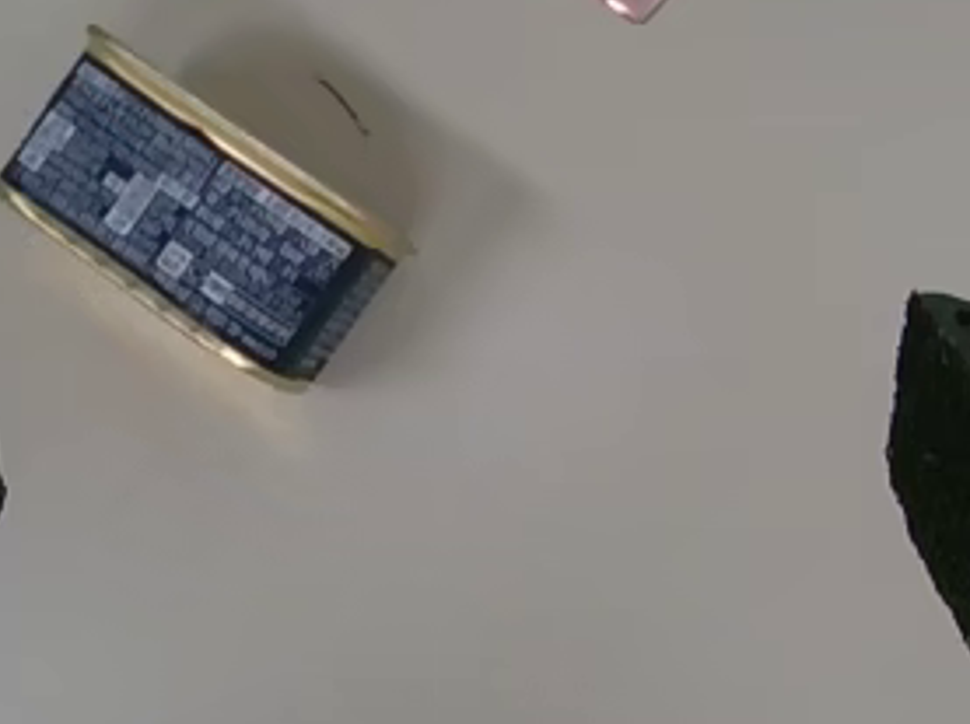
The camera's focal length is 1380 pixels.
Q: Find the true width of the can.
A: 4.8 cm
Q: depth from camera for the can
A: 33.9 cm
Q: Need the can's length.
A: 9.5 cm
